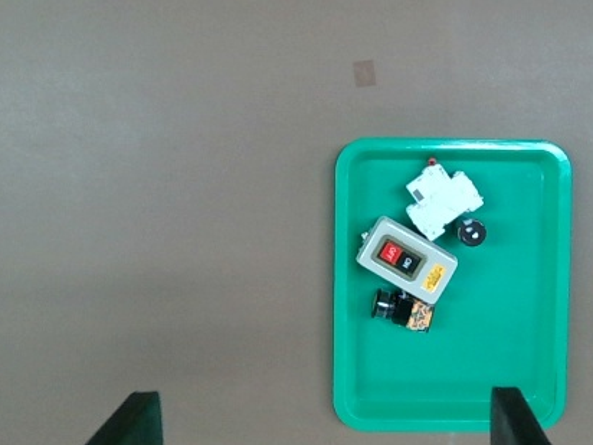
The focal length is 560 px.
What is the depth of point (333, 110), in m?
0.643
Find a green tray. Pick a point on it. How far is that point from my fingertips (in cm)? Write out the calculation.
Where the fingertips would meet: pixel (329, 400), depth ≈ 16.4 cm
Green tray: pixel (498, 333), depth ≈ 65.1 cm
Ahead = object depth - fingertip depth = 65.1 - 16.4 = 48.7 cm
Right of the fingertips ≈ 16.7 cm
Down from the fingertips ≈ 10.6 cm
Total distance = sqrt(ahead^2 + right^2 + down^2) = sqrt(48.7^2 + 16.7^2 + 10.6^2) = 52.6 cm
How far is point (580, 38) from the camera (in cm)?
64.2
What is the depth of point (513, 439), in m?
0.124
